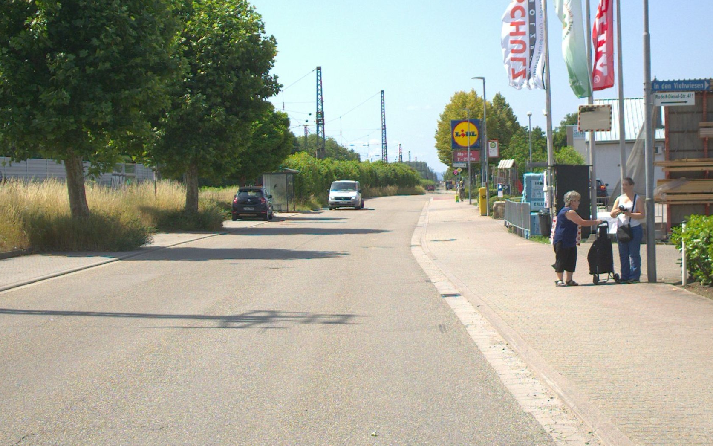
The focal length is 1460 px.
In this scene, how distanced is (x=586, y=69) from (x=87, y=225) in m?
13.4

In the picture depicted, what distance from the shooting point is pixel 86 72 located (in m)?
34.8

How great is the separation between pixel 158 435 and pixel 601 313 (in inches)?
372

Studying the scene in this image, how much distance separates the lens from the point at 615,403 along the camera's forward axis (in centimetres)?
1012

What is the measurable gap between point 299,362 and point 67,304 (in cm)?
783

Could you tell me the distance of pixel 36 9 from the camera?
35379 mm

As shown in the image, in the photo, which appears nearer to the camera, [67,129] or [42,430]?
[42,430]

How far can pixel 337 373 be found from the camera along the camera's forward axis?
40.4 ft

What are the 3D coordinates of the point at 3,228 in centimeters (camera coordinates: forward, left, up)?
(3259, 788, -13)

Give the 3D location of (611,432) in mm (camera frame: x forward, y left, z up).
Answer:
(8967, -1563, -1277)

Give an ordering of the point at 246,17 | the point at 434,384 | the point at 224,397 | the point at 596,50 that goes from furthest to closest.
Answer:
1. the point at 246,17
2. the point at 596,50
3. the point at 434,384
4. the point at 224,397

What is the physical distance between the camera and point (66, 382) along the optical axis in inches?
458

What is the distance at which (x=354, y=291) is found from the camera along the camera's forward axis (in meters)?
22.5

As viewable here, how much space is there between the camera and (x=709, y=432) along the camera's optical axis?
896 cm

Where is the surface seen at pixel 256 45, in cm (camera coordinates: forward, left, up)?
(5305, 363, 639)

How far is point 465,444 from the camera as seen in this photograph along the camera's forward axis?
888 centimetres

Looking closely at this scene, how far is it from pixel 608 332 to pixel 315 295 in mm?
7151

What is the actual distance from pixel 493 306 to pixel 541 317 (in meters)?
1.67

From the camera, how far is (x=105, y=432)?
9263mm

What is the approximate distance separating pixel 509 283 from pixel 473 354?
9.82 m

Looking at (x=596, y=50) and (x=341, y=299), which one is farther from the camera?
(x=596, y=50)

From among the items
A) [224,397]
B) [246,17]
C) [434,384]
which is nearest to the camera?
[224,397]
